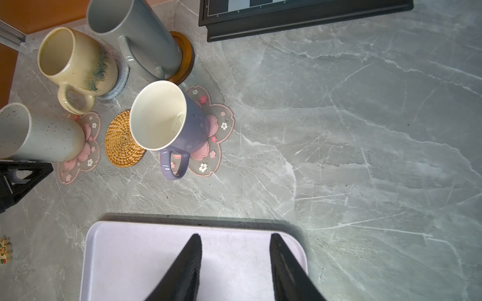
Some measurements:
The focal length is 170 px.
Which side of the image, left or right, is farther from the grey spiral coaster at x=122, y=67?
right
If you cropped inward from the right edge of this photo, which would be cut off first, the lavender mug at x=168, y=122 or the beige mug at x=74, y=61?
the lavender mug
